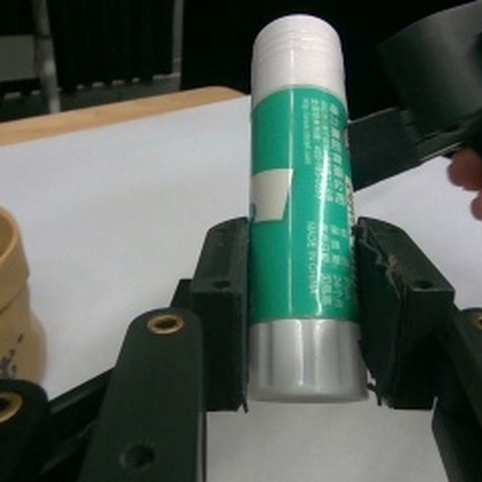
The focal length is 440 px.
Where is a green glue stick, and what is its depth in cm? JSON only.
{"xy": [306, 368], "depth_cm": 7.5}
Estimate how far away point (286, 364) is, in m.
0.076
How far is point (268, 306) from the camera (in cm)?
8.1
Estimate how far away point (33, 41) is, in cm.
154.7
